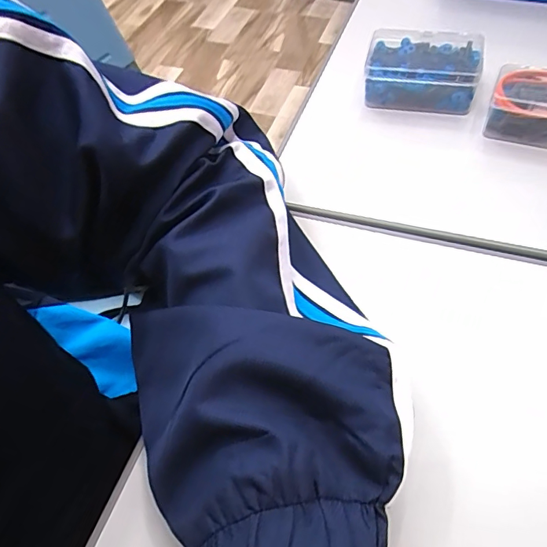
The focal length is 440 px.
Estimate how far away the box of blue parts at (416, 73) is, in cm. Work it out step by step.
Endpoints: (364, 72), (481, 72)
True size ≈ 10.1 cm
Size in the image = 481 - 364 = 117 px
Depth = focal length × true size / size in the image = 440 × 10.1 / 117 = 38.0 cm
